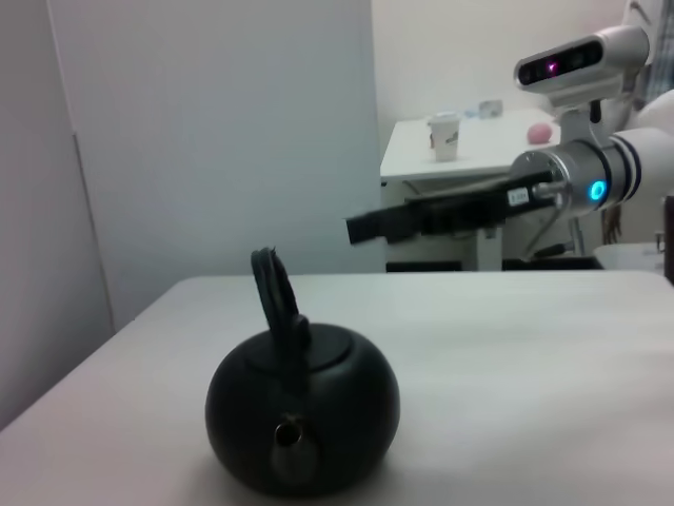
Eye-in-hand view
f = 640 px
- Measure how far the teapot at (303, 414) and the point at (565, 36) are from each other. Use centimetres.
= 248.7
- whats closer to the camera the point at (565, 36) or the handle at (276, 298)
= handle at (276, 298)
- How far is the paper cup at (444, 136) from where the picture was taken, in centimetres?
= 177.3
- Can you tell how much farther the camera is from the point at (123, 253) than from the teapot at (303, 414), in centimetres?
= 47.6
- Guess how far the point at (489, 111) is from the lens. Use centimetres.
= 254.5
